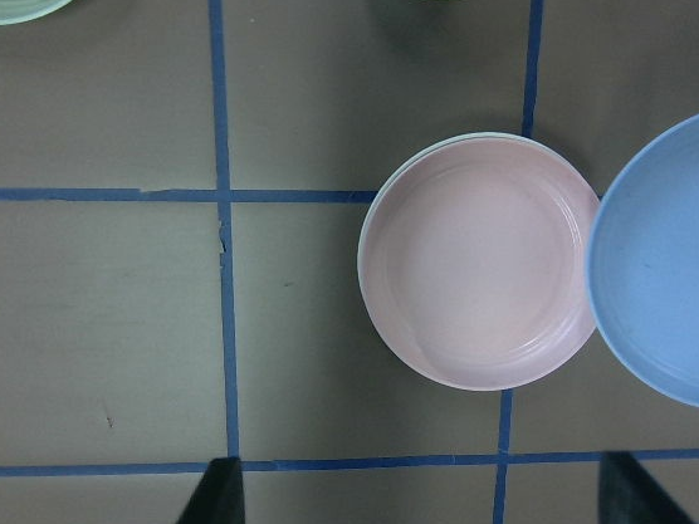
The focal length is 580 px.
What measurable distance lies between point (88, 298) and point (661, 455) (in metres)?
0.54

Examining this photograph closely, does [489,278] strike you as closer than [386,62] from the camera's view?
No

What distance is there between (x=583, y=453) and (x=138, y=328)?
41.7 cm

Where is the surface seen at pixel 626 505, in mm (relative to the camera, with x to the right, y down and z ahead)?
(62, 55, 129)

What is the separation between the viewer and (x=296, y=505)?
543mm

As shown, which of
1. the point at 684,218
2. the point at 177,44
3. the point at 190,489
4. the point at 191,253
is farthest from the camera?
the point at 190,489

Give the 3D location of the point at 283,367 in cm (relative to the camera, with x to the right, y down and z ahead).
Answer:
(-5.8, 9.3, 51.5)

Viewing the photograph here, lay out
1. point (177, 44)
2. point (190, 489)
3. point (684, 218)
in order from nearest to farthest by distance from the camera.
point (684, 218) → point (177, 44) → point (190, 489)

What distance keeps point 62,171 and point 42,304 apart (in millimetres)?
115

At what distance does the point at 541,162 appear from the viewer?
1.530 feet

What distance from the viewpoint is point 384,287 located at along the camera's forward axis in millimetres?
471

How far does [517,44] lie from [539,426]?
0.34 metres

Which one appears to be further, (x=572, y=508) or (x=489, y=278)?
(x=572, y=508)

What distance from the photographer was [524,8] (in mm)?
454

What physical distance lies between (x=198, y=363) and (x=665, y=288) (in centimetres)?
38.9

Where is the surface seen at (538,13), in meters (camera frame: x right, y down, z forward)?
(0.150, -0.198, 0.454)

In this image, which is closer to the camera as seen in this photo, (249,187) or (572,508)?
(249,187)

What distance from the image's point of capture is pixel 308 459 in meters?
0.53

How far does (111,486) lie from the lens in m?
0.54

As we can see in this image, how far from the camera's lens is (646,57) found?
0.46 metres

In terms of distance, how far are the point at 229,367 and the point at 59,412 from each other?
0.513 ft

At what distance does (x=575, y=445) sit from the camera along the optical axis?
0.53 metres

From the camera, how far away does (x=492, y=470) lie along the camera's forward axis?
21.17 inches
